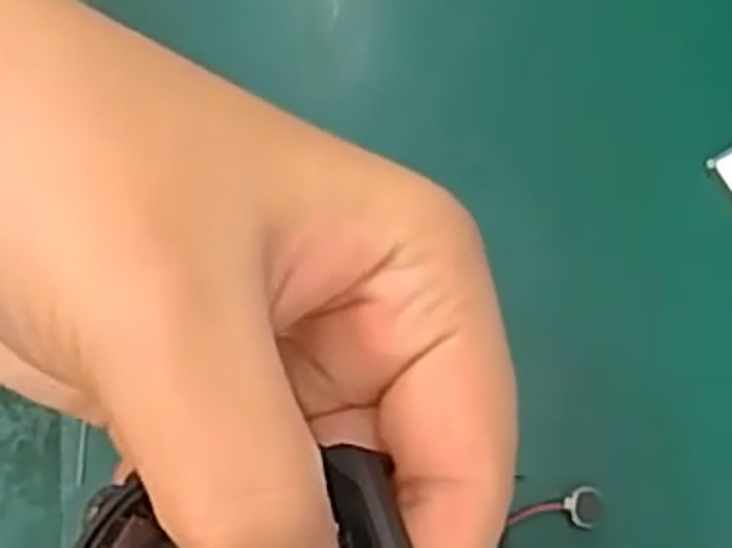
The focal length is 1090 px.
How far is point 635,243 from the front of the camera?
0.246 m

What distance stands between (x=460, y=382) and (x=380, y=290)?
18mm

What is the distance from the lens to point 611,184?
24.7 centimetres

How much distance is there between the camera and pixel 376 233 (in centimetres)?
15.8

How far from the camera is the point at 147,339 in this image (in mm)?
133

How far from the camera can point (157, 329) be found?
13.3 cm

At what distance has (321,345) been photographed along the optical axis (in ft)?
0.541

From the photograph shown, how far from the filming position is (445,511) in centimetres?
15.4

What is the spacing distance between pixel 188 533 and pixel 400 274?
0.050 meters

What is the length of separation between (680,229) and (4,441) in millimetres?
153

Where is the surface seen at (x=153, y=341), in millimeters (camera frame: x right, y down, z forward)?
(-25, 8, 133)

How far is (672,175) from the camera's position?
244mm

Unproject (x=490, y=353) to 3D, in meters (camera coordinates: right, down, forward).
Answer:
(0.019, 0.012, 0.162)

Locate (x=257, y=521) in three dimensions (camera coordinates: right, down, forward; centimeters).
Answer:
(-1.3, 2.9, 12.9)

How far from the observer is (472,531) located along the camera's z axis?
154 millimetres

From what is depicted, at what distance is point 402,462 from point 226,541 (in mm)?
37
